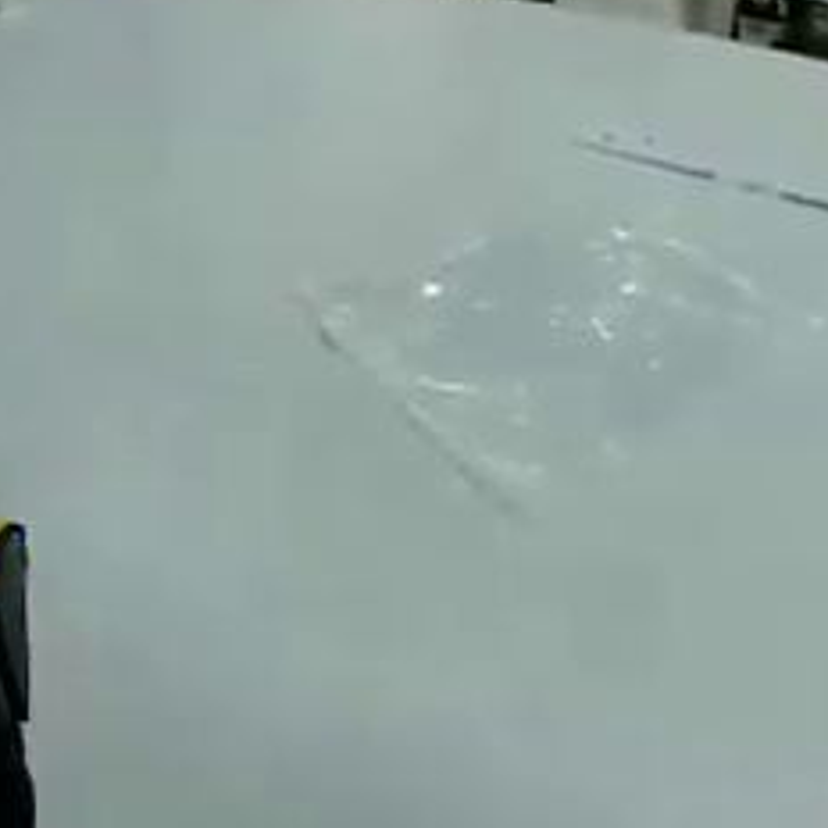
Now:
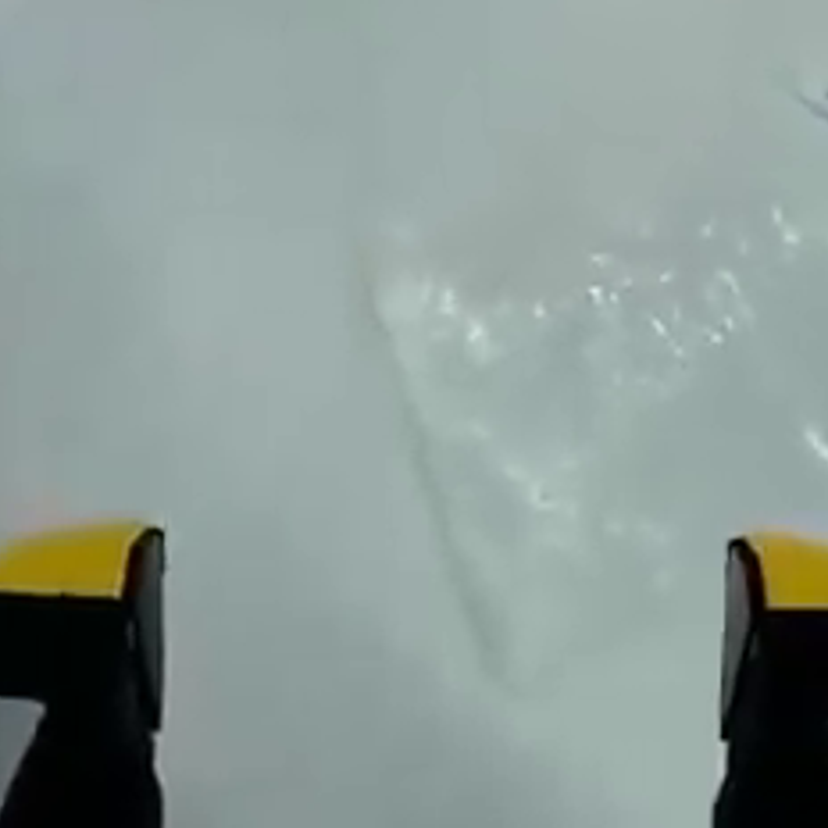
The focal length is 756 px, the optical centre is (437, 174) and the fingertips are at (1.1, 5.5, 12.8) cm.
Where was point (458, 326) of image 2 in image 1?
[389, 326]
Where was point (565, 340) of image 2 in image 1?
[473, 321]
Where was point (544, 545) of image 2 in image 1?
[519, 437]
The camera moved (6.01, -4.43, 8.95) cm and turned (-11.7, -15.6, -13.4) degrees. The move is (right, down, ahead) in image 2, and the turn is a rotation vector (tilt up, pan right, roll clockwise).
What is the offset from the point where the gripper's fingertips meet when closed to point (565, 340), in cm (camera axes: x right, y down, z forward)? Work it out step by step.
Same point in image 1: (473, 321)
Lens distortion: small
Corrected for the turn = (473, 321) rotated by (11.7, 15.6, 13.4) degrees = (665, 197)
Disparity in y = 197 − 340 = -143 px
Pixels from centre = 197 − 174 = 23 px
Depth = (focal length × move down − pixels from centre × move ahead) / disparity = (756 × (-4.43) − 23 × 8.95) / (-143) = (-3349.08 − 205.85) / (-143) = -3554.93 / (-143) = 24.9 cm
Right of the camera ≈ 4.3 cm
Down from the camera ≈ 5.6 cm
Offset = (right, down, depth) − fingertips = (4.3, 5.6, 24.9) − (1.1, 5.5, 12.8) = (3.2, 0.1, 12.1) cm
Between the fingers? no
